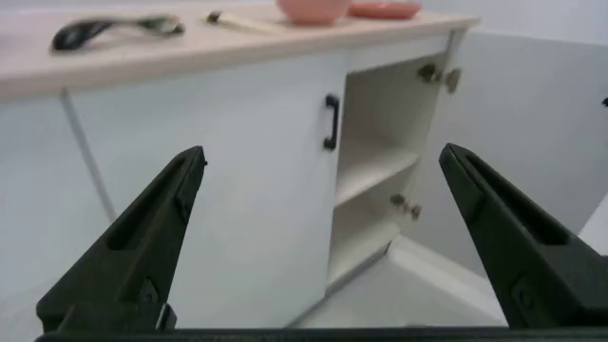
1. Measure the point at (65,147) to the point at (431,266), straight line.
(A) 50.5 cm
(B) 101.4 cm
B
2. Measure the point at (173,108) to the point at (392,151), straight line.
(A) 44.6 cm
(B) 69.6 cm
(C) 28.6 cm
B
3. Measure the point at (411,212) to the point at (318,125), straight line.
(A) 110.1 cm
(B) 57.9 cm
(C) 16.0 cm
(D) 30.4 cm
B
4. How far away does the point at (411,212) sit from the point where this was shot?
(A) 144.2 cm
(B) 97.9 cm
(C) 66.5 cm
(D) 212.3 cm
B
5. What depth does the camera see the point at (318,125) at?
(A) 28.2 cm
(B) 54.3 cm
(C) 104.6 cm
B
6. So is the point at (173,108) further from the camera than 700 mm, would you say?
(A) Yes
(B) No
B
